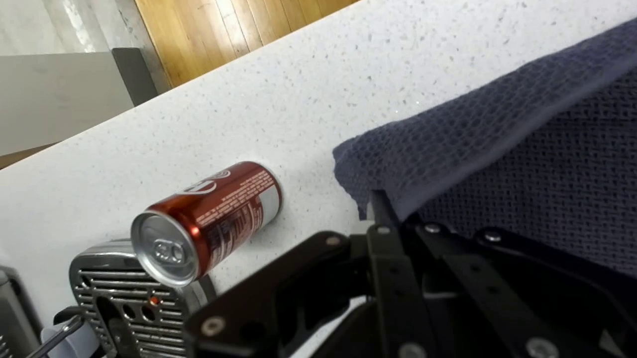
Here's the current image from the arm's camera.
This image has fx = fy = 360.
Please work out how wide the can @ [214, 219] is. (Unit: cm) 5.2 centimetres
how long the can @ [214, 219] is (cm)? 11.2 centimetres
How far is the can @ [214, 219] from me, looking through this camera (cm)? 23.2 centimetres
